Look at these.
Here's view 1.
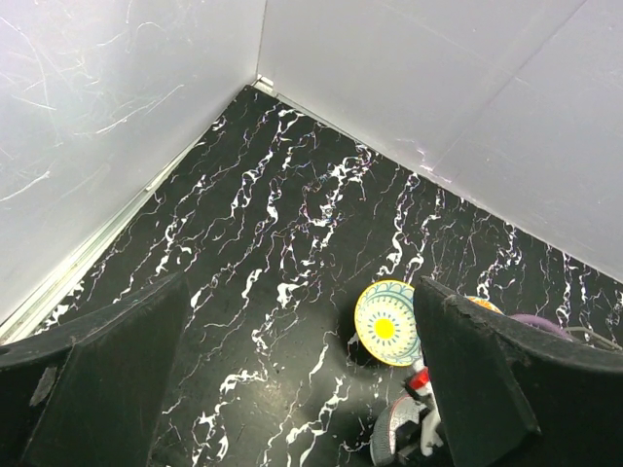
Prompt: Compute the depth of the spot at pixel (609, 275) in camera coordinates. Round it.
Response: 74 cm

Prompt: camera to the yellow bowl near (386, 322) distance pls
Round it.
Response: 58 cm

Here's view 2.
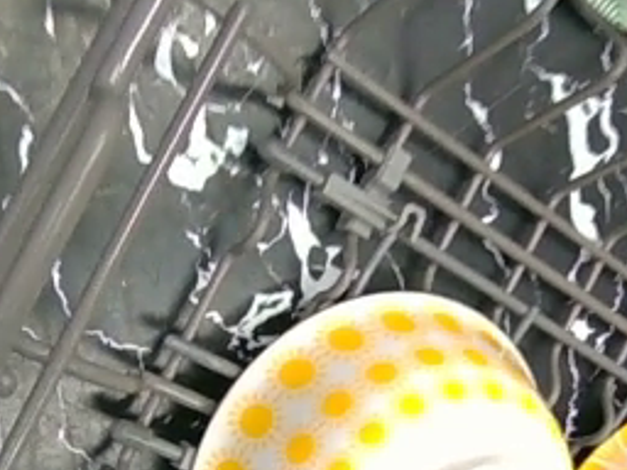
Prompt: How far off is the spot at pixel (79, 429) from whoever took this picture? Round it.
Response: 26 cm

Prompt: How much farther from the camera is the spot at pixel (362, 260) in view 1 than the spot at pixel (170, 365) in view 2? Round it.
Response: 37 cm

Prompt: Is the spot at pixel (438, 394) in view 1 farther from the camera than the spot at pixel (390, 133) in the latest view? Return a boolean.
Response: False

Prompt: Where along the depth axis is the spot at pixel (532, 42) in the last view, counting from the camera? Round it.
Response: 30 cm

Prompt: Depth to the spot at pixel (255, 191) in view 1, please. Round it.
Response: 65 cm

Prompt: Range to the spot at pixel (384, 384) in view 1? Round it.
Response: 55 cm

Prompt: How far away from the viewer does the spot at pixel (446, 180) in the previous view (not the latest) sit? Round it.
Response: 75 cm

